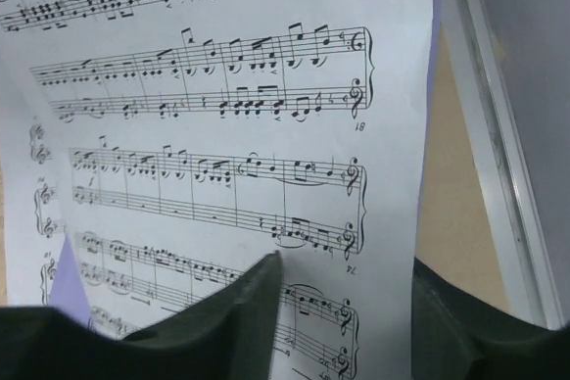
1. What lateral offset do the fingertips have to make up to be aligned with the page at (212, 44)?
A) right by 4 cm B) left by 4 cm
B
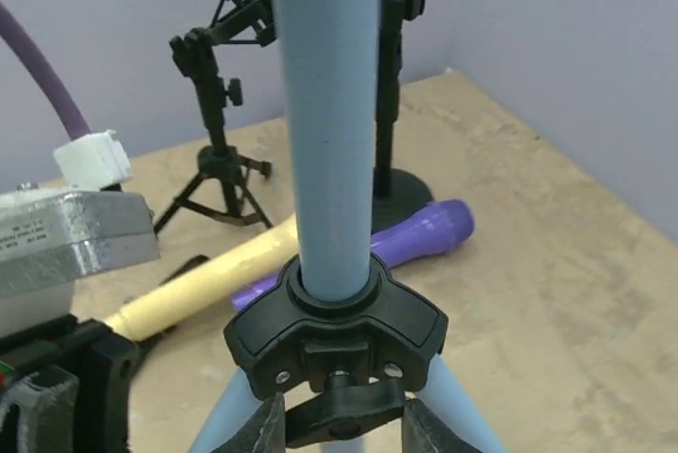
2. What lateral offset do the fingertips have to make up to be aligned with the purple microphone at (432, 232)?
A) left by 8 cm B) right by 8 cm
B
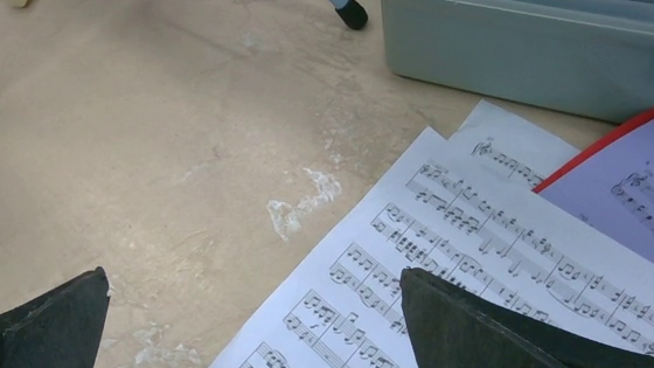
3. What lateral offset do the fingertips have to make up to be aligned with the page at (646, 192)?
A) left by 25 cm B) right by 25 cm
B
